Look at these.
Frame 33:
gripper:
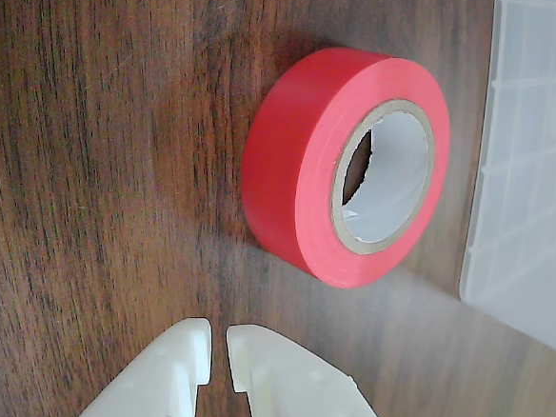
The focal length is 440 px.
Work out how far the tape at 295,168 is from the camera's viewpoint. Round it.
11 centimetres
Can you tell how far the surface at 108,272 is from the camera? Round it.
11 centimetres
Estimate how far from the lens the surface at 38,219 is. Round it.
9 centimetres
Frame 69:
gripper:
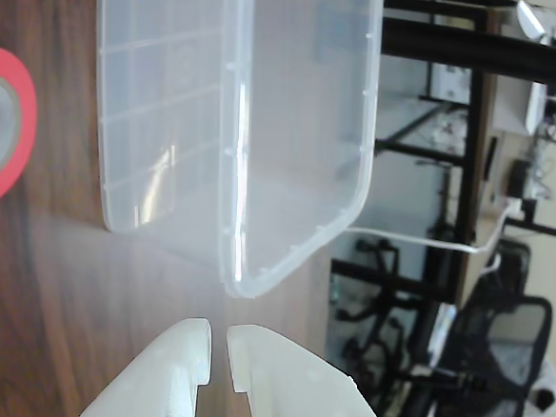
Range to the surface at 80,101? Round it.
19 centimetres
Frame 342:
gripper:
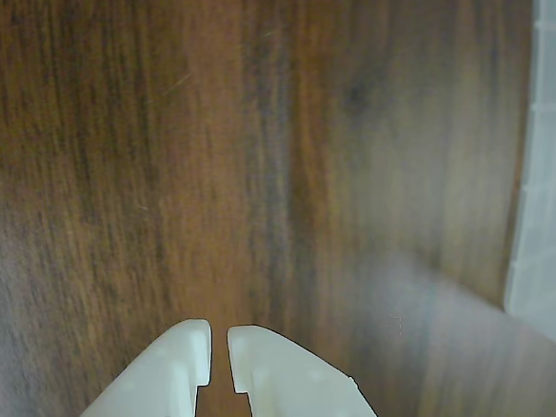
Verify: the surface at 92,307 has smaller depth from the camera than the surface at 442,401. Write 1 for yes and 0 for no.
1
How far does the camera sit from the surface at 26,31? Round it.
8 centimetres
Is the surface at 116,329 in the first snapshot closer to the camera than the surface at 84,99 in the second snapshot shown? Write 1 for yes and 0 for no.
1
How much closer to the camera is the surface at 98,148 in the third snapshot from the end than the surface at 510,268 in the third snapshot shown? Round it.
14 centimetres
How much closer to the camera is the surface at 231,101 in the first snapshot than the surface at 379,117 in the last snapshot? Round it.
3 centimetres
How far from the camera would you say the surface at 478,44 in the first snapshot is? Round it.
18 centimetres
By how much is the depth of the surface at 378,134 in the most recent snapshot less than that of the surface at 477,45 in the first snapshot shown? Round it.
3 centimetres
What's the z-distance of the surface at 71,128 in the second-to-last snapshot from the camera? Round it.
19 centimetres
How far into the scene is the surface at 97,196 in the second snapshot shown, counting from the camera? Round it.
21 centimetres
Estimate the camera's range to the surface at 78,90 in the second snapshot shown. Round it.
18 centimetres
